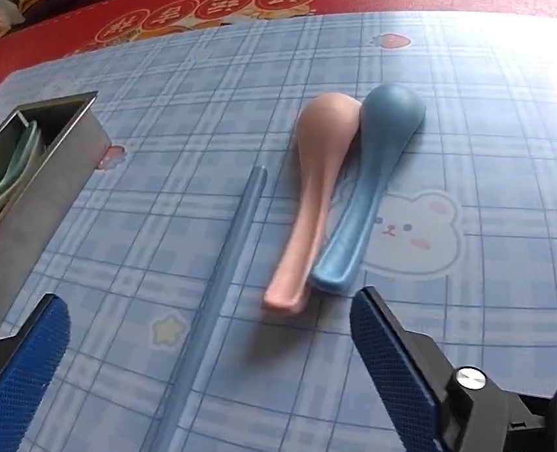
In the actual world, the spot at pixel (550, 134) is how far from the spot at pixel (169, 431)?
It comes to 237 mm.

In the actual world, the spot at pixel (422, 322) is how far from the spot at pixel (176, 353)?
It comes to 98 mm.

In the actual world, the spot at pixel (121, 97) is how far from the spot at pixel (117, 72)?
It comes to 56 mm.

What's the z-distance of the spot at pixel (121, 97) from the camera?
304 mm, roughly.

Give me the depth of the spot at pixel (39, 262).
About 204 mm.

Depth estimate for the spot at pixel (117, 72), please.
Roughly 339 mm from the viewpoint.

Could you estimate how far the spot at pixel (169, 431) is from the camera?
Around 135 mm.

Looking at this photo, what's the depth of the spot at pixel (176, 353)?
157 mm from the camera.

